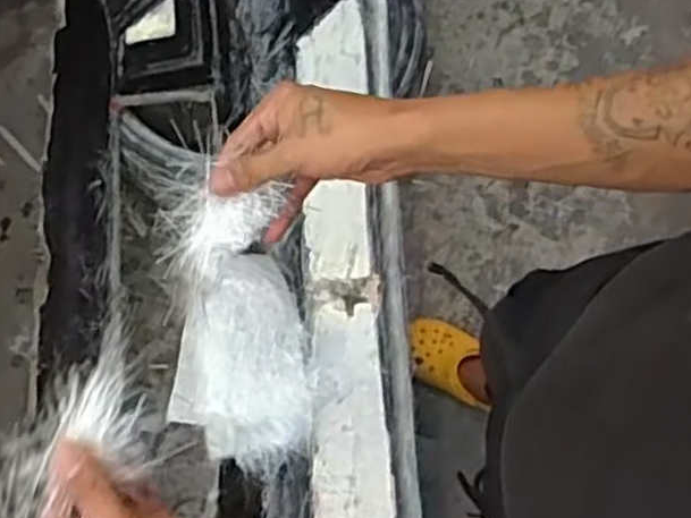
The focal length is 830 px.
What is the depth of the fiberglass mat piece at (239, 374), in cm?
115.2
